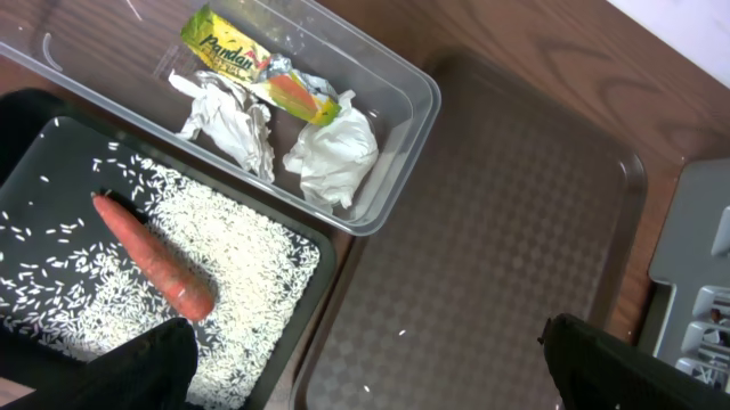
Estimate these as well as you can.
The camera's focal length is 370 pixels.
what correction lines the end effector up with the black tray at (31,109)? horizontal and vertical
Reply in plain English.
Relative to where the gripper currently aims, the black tray at (31,109) lies 9.9 inches left and 0.6 inches up.
How far are the fingers' ends from the white paper at (229,114)? Reply in plain English.
From the fingertips, the distance to the white paper at (229,114) comes to 9.9 inches.
how much distance between gripper fingers and the carrot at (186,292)
Reply in plain English.
From the end effector fingertips to the carrot it is 9.7 inches.
Tell me the along-axis distance from the gripper's tips to the black tray at (31,109). Reply in plain English.
Ignoring sideways offset, the black tray at (31,109) is ahead of the fingertips along the gripper's pointing direction by 8.1 inches.
